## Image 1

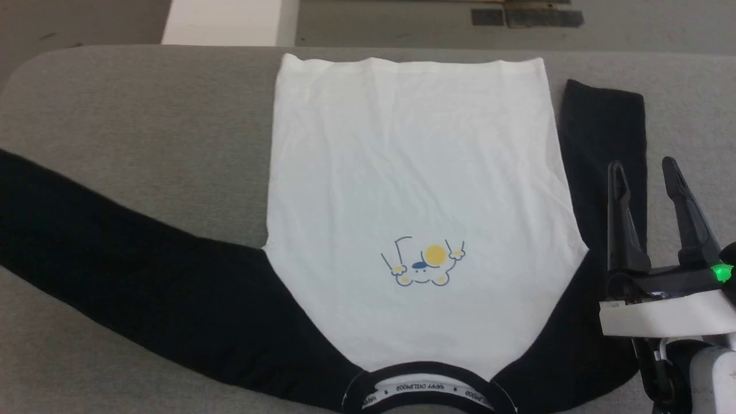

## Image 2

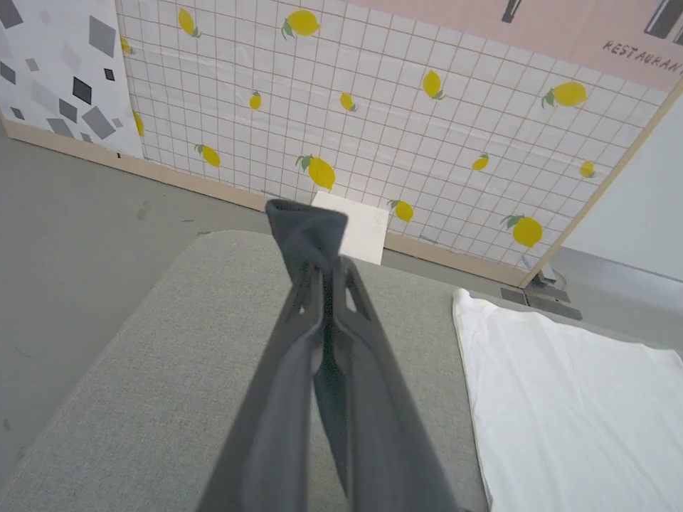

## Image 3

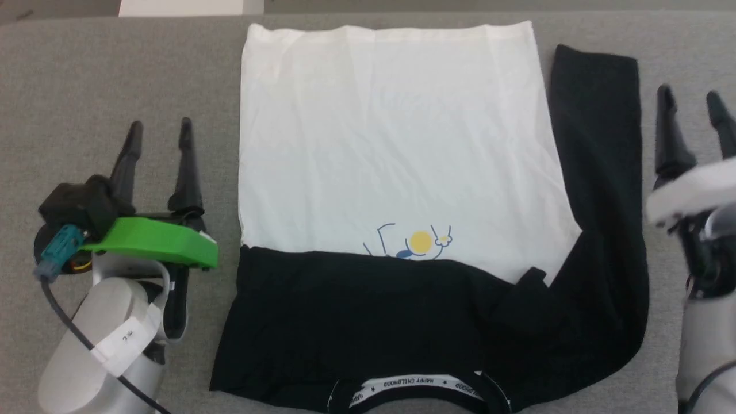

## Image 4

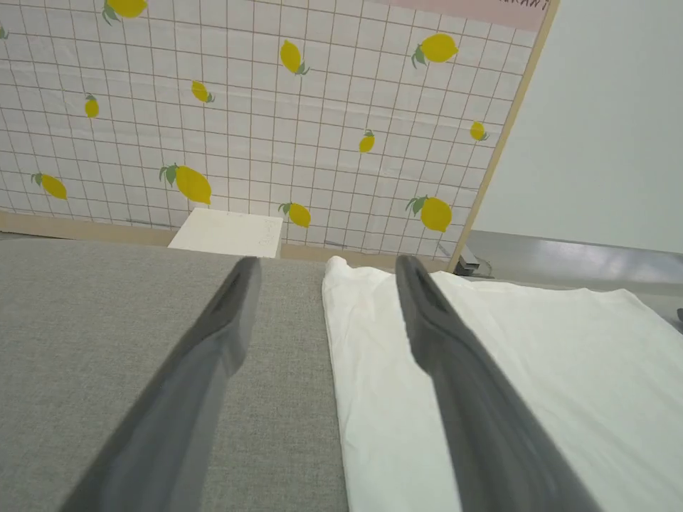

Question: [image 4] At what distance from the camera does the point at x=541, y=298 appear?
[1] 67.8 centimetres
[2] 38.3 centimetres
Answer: [2] 38.3 centimetres

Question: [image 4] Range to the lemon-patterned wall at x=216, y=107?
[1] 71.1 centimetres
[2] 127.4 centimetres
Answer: [1] 71.1 centimetres

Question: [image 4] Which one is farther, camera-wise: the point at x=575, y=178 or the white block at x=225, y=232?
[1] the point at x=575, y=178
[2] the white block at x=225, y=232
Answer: [1] the point at x=575, y=178

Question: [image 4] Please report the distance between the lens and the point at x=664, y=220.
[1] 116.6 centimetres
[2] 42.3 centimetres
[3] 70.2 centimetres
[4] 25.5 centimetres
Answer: [1] 116.6 centimetres

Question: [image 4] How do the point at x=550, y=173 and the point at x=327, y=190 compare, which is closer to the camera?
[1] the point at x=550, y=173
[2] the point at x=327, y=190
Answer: [2] the point at x=327, y=190

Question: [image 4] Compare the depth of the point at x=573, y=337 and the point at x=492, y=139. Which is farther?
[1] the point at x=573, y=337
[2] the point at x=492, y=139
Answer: [2] the point at x=492, y=139

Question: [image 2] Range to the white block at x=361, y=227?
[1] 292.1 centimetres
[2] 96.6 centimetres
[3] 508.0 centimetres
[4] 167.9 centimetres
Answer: [2] 96.6 centimetres

